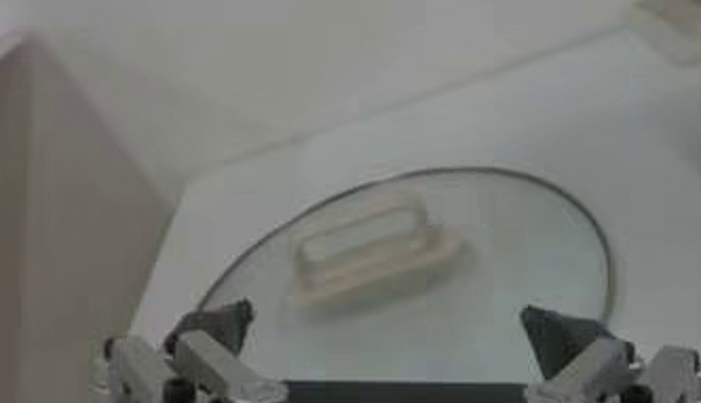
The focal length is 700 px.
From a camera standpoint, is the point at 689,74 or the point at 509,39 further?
the point at 509,39

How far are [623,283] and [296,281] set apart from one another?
0.189 metres

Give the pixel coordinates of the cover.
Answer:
(381, 252)

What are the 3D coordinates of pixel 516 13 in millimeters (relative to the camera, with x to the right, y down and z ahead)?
(155, -175, 634)

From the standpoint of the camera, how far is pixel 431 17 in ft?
2.090

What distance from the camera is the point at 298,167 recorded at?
64.5cm

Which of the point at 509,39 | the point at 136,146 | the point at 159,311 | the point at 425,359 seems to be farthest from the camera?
the point at 136,146

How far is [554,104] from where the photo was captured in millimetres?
573

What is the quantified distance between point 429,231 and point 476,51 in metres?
0.291

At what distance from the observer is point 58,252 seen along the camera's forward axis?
767 millimetres

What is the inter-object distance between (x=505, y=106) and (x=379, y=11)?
0.485 ft

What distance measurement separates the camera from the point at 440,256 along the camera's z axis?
411mm

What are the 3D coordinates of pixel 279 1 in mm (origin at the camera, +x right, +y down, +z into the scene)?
(-65, -185, 630)

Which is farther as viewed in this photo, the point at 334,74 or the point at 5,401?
the point at 5,401

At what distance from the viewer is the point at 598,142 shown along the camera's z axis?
1.652ft

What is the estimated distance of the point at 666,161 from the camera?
45.7 cm

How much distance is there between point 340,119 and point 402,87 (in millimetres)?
69

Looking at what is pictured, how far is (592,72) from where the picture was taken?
593mm
